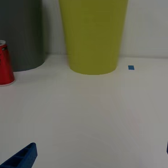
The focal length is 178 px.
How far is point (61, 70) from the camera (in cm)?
55.5
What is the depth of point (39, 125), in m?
0.331
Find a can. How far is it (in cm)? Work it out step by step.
Pixel: (2, 63)
Edge pixels: (4, 40), (4, 84)
Apparent span = 84 - 40 = 44 px
Physical span ≈ 10.9 cm
Distance from the camera = focal length · physical span / apparent span = 178 · 10.9 / 44 = 44.1 cm
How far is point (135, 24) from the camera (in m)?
0.628
